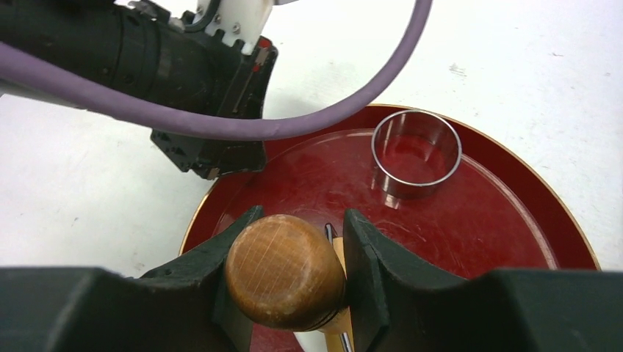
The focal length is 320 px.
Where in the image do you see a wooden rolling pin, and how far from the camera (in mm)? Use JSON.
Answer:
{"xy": [285, 271], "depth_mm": 79}

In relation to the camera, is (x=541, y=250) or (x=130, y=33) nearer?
(x=130, y=33)

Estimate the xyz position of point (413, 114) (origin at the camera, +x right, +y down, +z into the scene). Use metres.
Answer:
(0.090, -0.053, 0.274)

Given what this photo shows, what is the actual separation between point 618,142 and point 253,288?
350mm

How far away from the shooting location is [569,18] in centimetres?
33.6

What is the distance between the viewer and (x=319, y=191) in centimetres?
27.7

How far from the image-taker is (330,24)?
36.0cm

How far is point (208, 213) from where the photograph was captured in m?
0.26

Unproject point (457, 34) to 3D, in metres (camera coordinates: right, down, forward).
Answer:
(0.159, -0.151, 0.339)

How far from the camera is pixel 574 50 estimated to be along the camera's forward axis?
31.8 cm

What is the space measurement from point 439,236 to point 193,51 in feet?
0.72

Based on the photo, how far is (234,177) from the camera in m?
0.28

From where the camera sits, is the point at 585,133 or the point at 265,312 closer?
the point at 265,312

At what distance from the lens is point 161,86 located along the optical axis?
16.2cm

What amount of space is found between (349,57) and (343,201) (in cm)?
16.2

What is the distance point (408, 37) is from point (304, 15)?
274 mm

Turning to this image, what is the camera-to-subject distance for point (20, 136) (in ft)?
1.08

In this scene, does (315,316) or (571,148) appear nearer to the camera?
(315,316)
